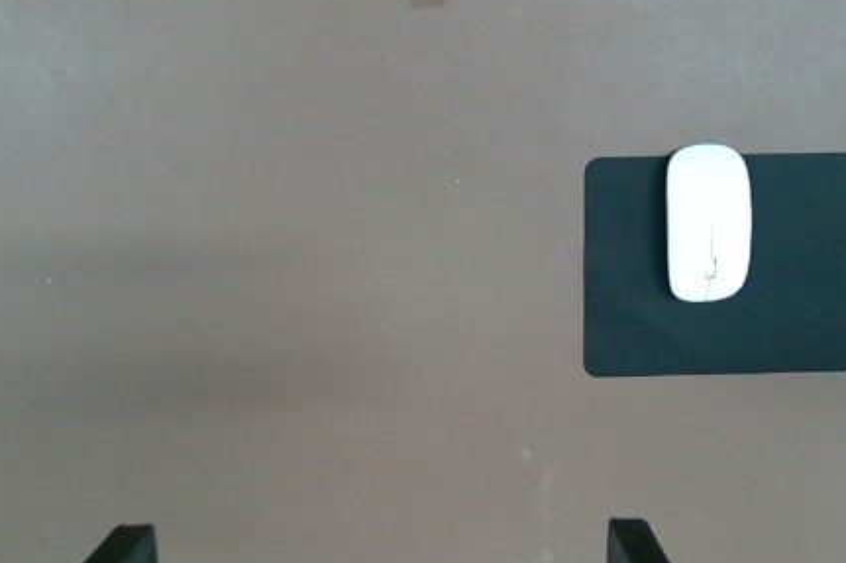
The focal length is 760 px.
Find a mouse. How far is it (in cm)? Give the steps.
Pixel: (709, 181)
Endpoints: (708, 144), (708, 301)
Span in the image = 301 - 144 = 157 px
Real span: about 11.0 cm
Depth = focal length * real span / span in the image = 760 * 11.0 / 157 = 53.2 cm
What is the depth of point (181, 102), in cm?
53.5
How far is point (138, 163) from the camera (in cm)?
54.2
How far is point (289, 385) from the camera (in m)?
0.569
